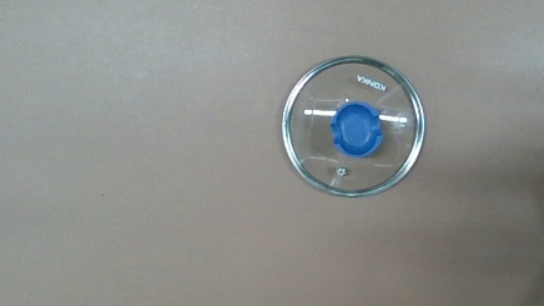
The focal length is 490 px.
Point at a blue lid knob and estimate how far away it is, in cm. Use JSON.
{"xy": [357, 134], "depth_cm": 53.8}
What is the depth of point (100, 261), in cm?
62.1
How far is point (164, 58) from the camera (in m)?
0.580
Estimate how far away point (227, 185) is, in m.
0.608
